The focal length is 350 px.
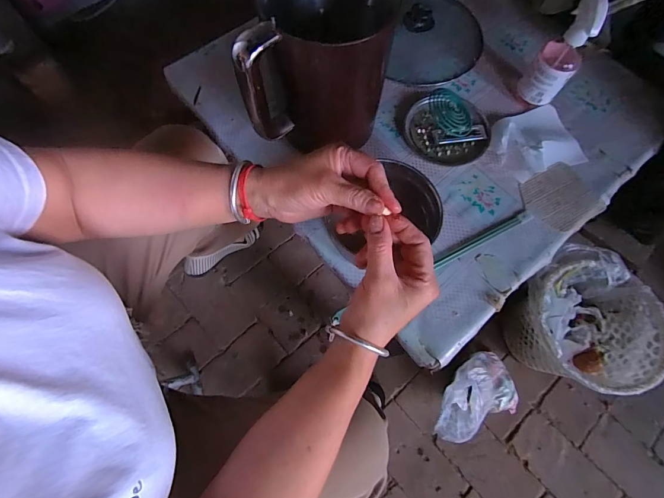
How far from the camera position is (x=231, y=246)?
0.889 metres

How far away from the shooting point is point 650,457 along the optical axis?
784 millimetres

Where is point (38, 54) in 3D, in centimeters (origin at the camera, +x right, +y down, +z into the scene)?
(-90.3, -60.1, 107.2)

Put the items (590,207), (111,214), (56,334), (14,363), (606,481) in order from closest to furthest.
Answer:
(14,363) < (56,334) < (111,214) < (590,207) < (606,481)

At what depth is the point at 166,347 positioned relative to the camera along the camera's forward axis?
33.91 inches

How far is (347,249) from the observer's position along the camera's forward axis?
1.683 ft

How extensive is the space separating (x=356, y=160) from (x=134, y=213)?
8.69 inches

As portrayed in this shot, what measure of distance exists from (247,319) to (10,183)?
66.8cm

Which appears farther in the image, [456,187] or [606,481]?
[606,481]

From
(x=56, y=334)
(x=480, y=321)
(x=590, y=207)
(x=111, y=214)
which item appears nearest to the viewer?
(x=56, y=334)

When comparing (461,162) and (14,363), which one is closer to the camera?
(14,363)

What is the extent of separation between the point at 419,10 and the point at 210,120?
0.432m

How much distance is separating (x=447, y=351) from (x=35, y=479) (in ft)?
1.362

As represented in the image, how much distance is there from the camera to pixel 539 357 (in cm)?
74.4

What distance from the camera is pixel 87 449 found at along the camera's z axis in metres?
0.228

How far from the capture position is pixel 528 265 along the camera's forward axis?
508 mm

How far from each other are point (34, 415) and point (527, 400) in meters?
0.923

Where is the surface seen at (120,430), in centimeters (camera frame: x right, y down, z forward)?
(-15.2, 13.1, 25.0)

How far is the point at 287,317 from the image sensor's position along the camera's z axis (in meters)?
0.887

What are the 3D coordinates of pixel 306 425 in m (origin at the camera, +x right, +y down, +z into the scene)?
(-0.022, 0.154, 0.303)

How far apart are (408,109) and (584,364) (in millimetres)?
629

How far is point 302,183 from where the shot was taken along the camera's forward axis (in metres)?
0.313

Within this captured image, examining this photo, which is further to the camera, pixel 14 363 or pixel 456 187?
pixel 456 187
